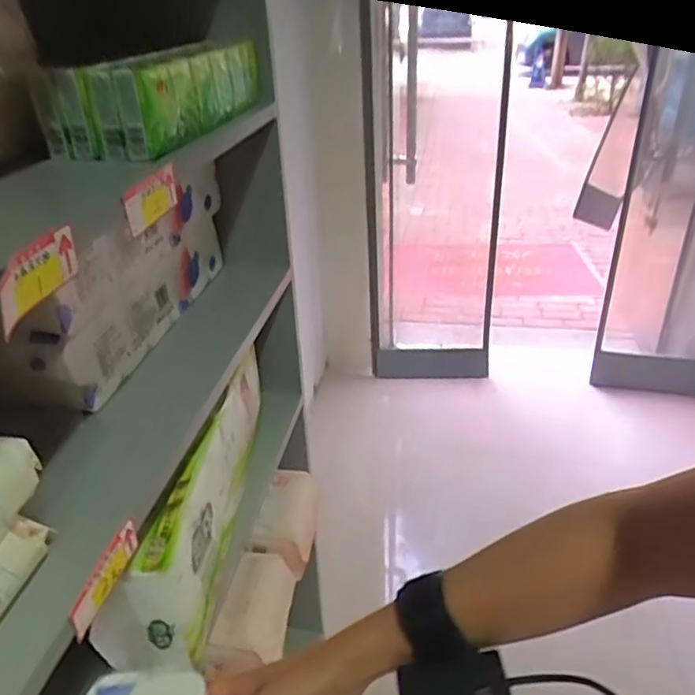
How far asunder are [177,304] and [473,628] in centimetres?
56.2

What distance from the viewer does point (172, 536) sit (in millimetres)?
593

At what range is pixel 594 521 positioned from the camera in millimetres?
390

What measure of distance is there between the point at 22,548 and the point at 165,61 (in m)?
0.44

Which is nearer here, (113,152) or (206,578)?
(113,152)

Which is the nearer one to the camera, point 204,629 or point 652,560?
point 652,560

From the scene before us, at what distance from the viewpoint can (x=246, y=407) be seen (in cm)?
89.0

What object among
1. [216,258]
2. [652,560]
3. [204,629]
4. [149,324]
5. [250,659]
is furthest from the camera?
[216,258]

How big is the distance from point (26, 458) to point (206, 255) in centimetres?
50.9

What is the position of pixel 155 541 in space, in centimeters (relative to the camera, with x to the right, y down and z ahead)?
(-18.3, 18.6, 58.3)

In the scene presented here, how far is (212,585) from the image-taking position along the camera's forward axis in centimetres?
68.9

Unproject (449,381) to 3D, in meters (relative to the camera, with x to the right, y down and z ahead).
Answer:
(0.430, 0.144, 2.570)

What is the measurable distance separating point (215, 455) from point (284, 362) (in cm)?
31.6

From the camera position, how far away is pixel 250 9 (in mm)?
739

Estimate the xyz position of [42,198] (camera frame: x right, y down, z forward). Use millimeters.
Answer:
(-270, -132, 539)

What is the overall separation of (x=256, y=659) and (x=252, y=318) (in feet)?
1.56

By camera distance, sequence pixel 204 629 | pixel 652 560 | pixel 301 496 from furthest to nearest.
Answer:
1. pixel 301 496
2. pixel 204 629
3. pixel 652 560

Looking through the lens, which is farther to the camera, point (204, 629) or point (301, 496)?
point (301, 496)

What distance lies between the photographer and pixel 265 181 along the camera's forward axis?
85.9 centimetres

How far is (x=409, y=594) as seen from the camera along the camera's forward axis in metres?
0.44

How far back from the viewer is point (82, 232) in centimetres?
60.6

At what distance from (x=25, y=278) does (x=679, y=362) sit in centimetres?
254.1

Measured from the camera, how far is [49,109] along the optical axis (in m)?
0.56
